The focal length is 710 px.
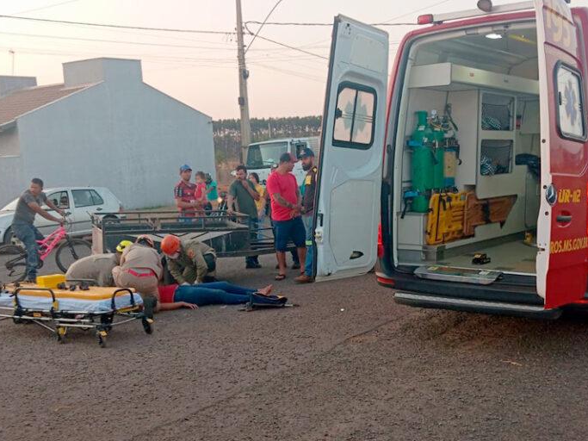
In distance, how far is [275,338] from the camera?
278 inches

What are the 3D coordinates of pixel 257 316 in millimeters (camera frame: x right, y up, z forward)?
(-409, -1085, 8040)

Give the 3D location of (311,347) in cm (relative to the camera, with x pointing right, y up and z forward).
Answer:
(16, -119, 664)

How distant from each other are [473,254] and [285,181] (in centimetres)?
311

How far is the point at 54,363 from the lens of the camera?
6.54 metres

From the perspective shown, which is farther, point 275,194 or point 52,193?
point 52,193

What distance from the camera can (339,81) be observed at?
6.32m

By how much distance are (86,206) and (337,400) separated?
1347 cm

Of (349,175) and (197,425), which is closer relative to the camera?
(197,425)

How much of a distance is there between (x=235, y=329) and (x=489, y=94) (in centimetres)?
424

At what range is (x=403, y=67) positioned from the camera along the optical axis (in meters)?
6.75

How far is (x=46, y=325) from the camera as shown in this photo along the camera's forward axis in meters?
7.69

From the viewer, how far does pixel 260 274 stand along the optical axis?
1136 centimetres

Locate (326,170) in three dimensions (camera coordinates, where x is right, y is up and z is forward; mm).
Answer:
(297, 450, 6456)

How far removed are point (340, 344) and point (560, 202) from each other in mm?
2409

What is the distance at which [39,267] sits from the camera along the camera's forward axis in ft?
38.0

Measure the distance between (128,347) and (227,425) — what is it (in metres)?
2.43

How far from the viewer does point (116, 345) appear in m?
7.03

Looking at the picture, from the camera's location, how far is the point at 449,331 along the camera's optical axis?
7.01 metres

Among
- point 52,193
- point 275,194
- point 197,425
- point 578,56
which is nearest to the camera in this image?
point 197,425

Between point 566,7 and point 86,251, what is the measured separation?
9132mm

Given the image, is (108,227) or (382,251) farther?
(108,227)

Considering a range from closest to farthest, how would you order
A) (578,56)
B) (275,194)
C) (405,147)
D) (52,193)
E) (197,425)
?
1. (197,425)
2. (578,56)
3. (405,147)
4. (275,194)
5. (52,193)
